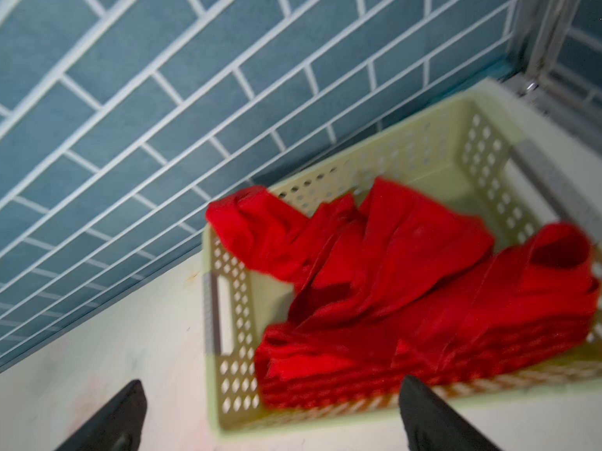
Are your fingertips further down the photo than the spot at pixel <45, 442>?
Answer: no
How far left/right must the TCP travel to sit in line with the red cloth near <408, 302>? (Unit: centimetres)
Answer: right by 10.6 cm
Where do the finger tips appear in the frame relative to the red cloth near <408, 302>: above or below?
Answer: below
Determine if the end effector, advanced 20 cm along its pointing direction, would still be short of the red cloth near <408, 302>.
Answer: no
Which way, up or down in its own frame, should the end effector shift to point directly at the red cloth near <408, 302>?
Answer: down
